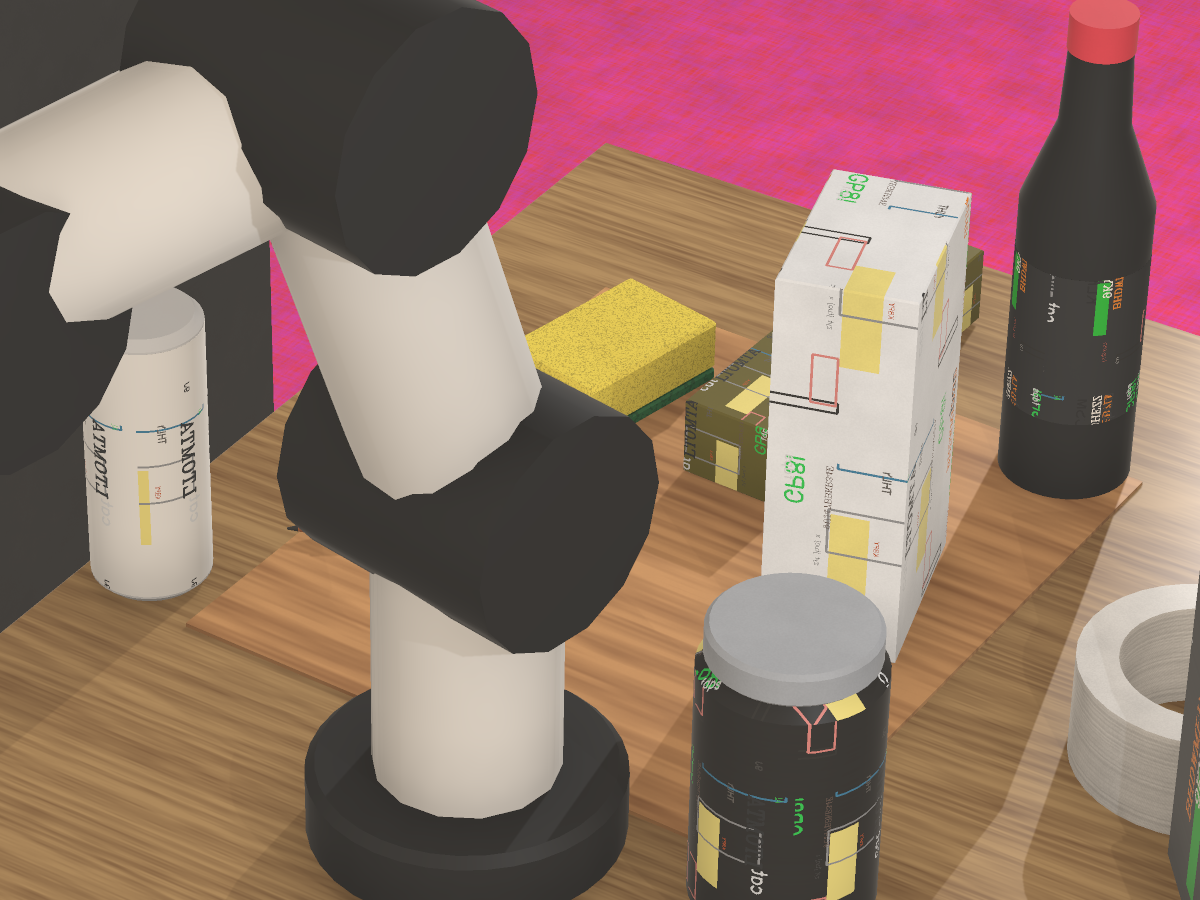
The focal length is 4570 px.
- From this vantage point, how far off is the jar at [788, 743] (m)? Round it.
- 1.7 m.
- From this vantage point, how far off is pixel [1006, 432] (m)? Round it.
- 2.0 m.
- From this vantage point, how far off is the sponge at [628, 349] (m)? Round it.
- 2.1 m.
